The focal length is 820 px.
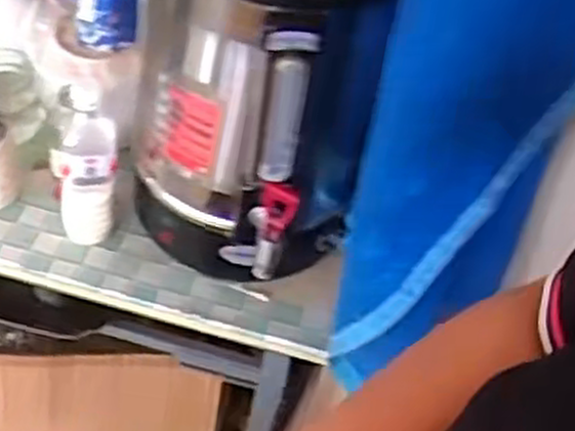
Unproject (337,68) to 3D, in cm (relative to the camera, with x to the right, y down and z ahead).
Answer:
(4.4, -12.9, 71.2)

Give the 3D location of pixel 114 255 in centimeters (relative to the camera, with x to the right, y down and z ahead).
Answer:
(-21.4, 4.9, 100.6)

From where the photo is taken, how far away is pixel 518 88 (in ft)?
2.187

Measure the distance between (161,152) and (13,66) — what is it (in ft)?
1.073

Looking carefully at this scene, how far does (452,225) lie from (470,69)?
19.4 cm

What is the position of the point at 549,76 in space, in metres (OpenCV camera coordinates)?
(0.209, -0.112, 0.666)

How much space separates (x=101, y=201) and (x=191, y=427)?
44.8 cm

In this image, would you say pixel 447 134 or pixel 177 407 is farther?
pixel 177 407

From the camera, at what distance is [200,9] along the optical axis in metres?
0.697

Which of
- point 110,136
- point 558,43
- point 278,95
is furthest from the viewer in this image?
point 110,136

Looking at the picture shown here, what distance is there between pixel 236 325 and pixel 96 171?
24.4cm

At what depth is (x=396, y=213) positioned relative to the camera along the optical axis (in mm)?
749

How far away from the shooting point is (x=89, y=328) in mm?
1129

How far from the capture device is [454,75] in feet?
2.067

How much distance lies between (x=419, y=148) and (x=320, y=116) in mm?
110

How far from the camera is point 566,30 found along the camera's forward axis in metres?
0.628

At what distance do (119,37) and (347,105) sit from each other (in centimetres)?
41.0

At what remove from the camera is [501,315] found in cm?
39.6

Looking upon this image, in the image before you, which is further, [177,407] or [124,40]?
[177,407]

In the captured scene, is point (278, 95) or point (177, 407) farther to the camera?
point (177, 407)

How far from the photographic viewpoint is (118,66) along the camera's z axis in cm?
105.6

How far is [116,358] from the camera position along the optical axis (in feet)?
3.773

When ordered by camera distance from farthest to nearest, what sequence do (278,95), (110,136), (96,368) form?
(96,368) → (110,136) → (278,95)
